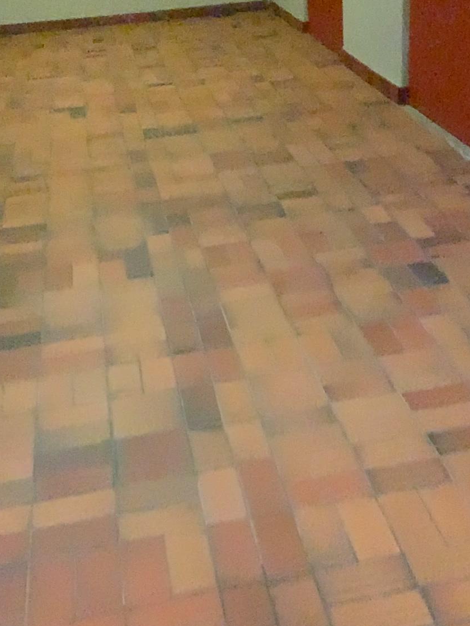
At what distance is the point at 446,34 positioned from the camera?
4.40m

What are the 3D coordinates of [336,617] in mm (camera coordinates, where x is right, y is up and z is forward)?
(204, -611, 1800)

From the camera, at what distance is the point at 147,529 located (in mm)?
2088

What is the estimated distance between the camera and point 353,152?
4473 mm

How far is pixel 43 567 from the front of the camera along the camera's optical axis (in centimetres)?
200

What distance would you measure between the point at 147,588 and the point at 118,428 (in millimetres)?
619

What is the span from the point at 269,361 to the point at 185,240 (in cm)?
103

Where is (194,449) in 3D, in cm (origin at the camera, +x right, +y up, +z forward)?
(-11, -36, 235)

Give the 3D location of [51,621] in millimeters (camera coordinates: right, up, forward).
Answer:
(-376, -634, 1854)

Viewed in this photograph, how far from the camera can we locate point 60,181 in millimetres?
4373

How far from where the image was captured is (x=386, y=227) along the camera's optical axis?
3.58 m

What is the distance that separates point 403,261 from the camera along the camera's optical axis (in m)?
3.28

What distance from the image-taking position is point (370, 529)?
2.03 meters

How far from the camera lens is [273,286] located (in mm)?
3174

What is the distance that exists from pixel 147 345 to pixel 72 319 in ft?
1.12
